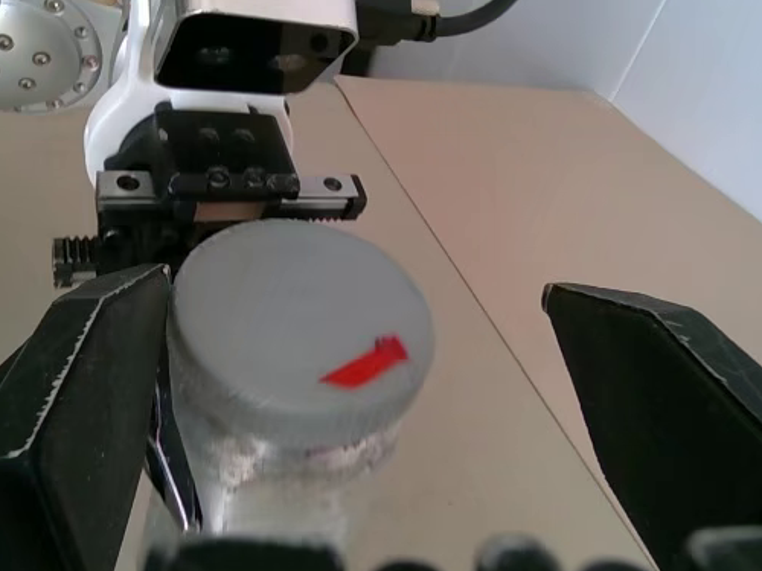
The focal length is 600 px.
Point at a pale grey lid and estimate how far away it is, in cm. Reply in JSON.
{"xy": [284, 302], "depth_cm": 10.7}
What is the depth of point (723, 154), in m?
0.699
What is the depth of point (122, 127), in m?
0.172
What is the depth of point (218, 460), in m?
0.101
